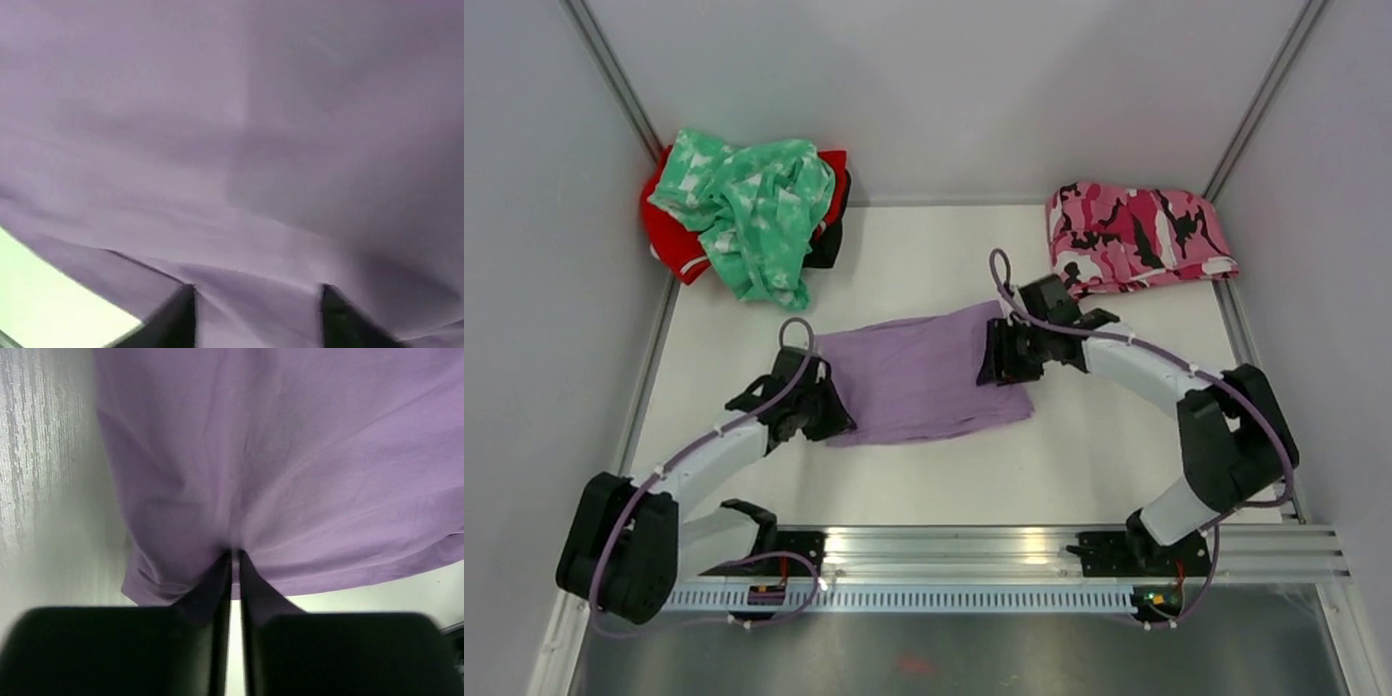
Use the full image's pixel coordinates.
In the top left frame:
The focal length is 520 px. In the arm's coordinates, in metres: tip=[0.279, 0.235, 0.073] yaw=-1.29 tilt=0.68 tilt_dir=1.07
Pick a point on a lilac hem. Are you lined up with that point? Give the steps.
Lilac hem: at (265, 173)
Where the gripper would land, going straight down: (322, 237)
Error right in the picture ≈ -0.022 m
Error up in the picture ≈ 0.023 m
Picture right, in the arm's axes = (cos(yaw), sin(yaw)) = (cos(-1.29), sin(-1.29)) = (0.277, -0.961)
Picture up, in the arm's axes = (-sin(yaw), cos(yaw)) = (0.961, 0.277)
Move = error right × picture right + error up × picture up = -0.022 × (0.277, -0.961) + 0.023 × (0.961, 0.277) = (0.016, 0.028) m
New position = tip + move = (0.279, 0.235) + (0.016, 0.028) = (0.295, 0.263) m
Distance to move = √(0.016² + 0.028²) = 0.032 m
Lined up (within 0.02 m)? 0.032 ≥ 0.02, so no
